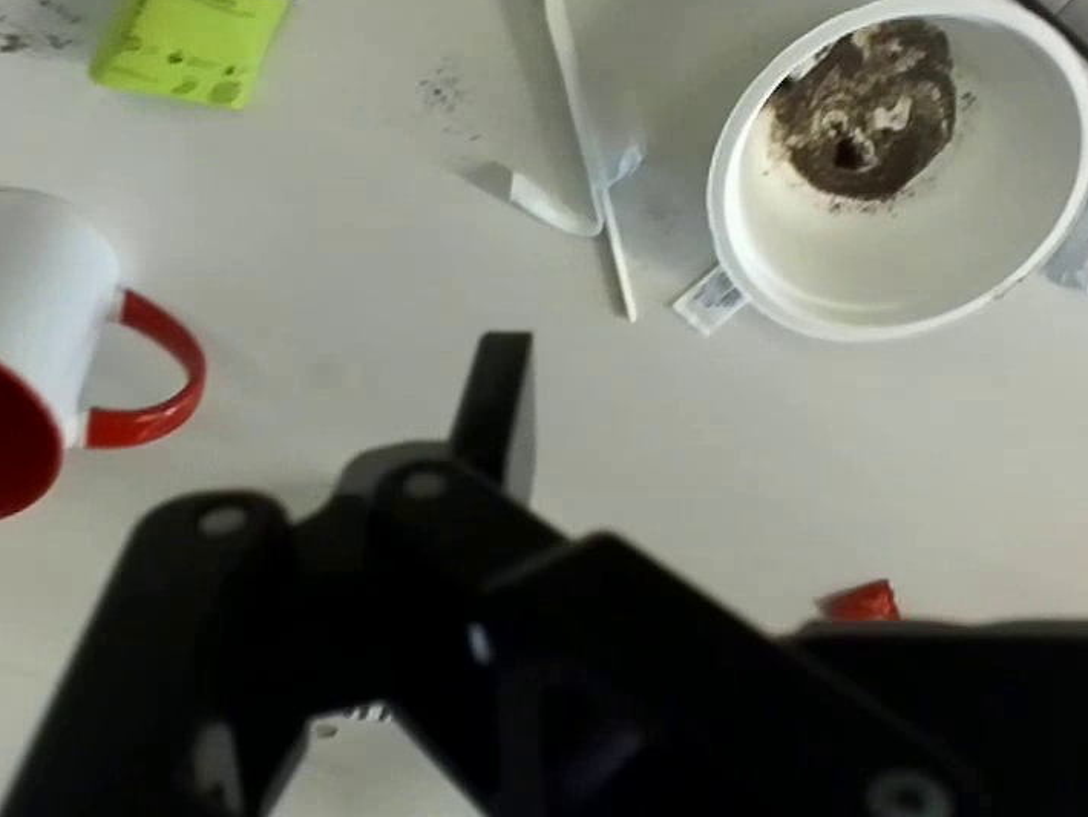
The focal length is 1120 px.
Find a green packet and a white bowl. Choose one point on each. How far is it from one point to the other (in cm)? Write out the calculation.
Green packet: at (190, 31), depth ≈ 40.5 cm
White bowl: at (912, 282), depth ≈ 48.9 cm
Difference in the image plane ≈ 29.6 cm
Depth difference = 48.9 − 40.5 = 8.4 cm
Total distance = √(difference in the image plane² + depth difference²) = √(29.6² + 8.4²) = 30.8 cm
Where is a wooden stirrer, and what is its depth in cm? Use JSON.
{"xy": [618, 261], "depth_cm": 50.6}
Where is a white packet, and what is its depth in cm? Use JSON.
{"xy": [569, 59], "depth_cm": 44.7}
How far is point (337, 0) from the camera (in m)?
0.432
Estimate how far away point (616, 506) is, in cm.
59.8
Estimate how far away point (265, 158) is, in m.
0.466
